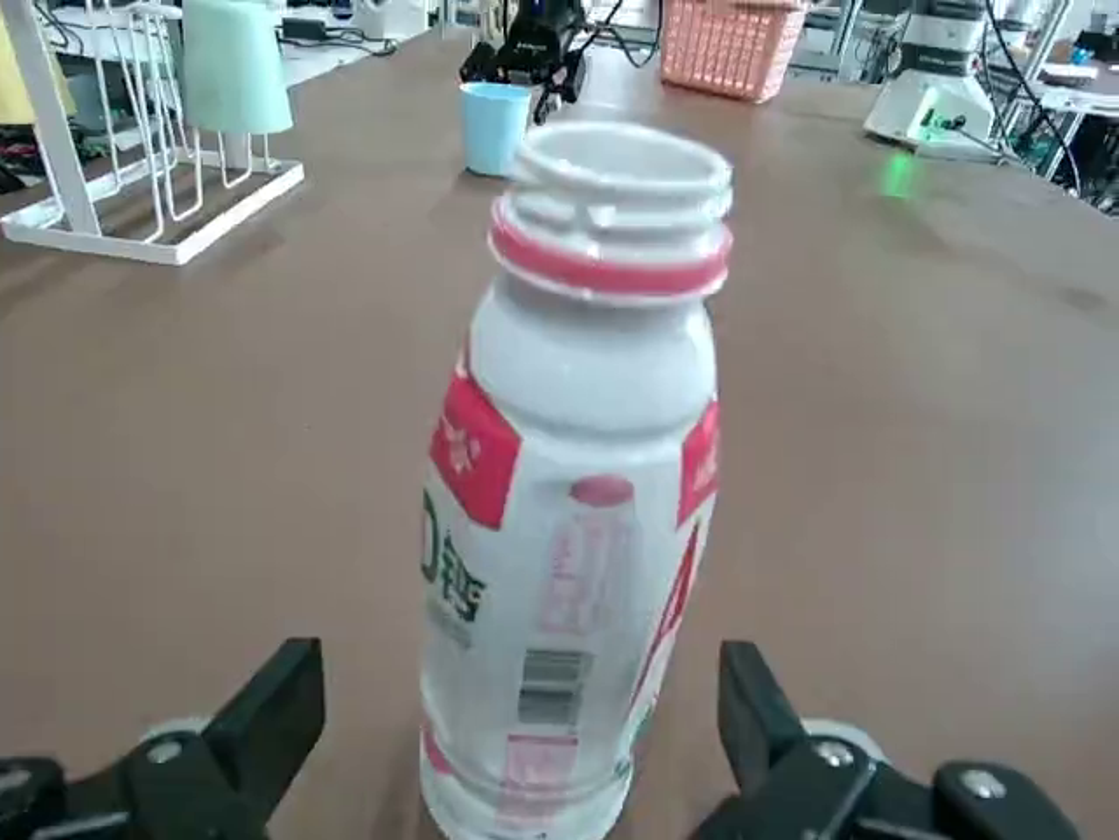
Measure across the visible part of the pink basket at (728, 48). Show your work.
Actual size ≈ 25.3 cm
Edge pixels: (663, 50), (792, 50)
Size in pixels = 792 - 663 = 129 px
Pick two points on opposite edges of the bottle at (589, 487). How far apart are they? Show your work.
Actual size ≈ 6.0 cm
Edge pixels: (428, 468), (715, 503)
Size in pixels = sqrt((715 - 428)^2 + (503 - 468)^2) = 289 px
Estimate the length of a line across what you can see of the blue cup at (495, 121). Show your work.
Actual size ≈ 9.4 cm
Edge pixels: (495, 84), (495, 175)
Size in pixels = 175 - 84 = 91 px
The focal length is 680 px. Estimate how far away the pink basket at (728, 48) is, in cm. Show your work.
Depth = focal length * actual size / size in pixels = 680 * 25.3 / 129 = 133.4 cm
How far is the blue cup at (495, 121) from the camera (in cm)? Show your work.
Depth = focal length * actual size / size in pixels = 680 * 9.4 / 91 = 70.2 cm
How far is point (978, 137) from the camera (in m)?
1.137
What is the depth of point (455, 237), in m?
0.593
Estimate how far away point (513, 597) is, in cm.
13.5
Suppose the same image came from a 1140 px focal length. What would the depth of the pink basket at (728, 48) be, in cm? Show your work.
Depth = focal length * actual size / size in pixels = 1140 * 25.3 / 129 = 223.6 cm
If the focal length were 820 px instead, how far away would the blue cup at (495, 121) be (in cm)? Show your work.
Depth = focal length * actual size / size in pixels = 820 * 9.4 / 91 = 84.7 cm
